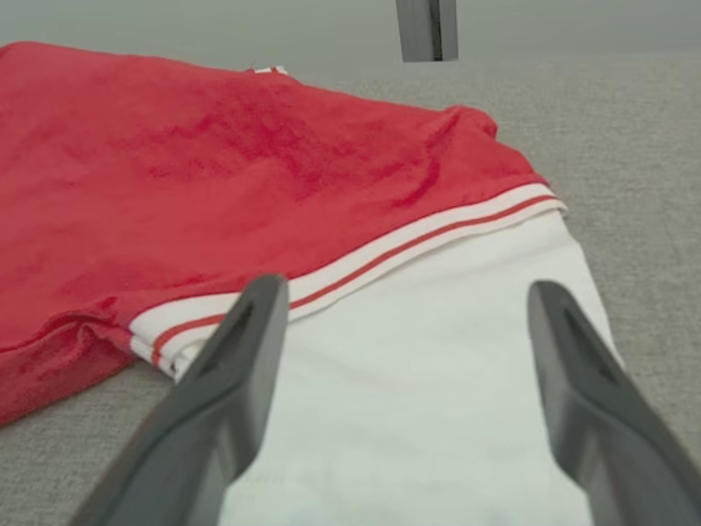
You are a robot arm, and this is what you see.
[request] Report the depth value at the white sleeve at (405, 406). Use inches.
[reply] about 6.6 in
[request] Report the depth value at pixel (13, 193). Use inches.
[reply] about 11.6 in
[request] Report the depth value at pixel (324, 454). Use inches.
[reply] about 6.3 in
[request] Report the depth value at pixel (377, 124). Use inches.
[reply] about 9.9 in
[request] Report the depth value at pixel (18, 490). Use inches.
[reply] about 7.0 in
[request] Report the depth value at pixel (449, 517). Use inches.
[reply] about 5.7 in
